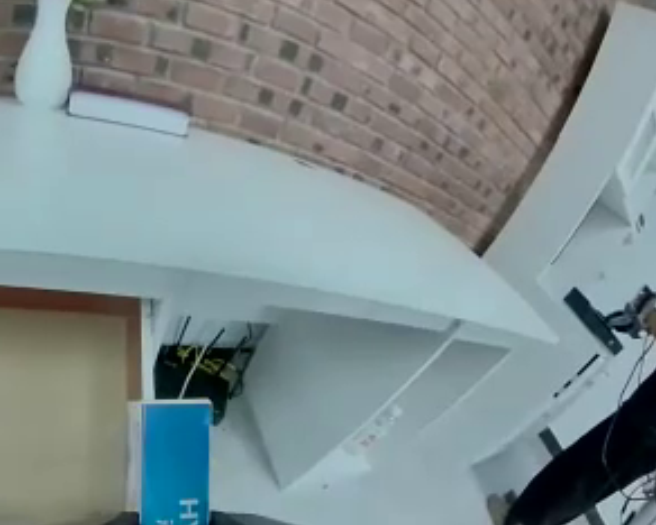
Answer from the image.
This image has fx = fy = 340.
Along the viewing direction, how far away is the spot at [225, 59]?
Approximately 75.9cm.
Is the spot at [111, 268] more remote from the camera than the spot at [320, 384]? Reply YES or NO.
NO.
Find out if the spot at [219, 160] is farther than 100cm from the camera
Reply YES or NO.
NO.
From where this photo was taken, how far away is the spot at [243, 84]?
Approximately 81.3cm.
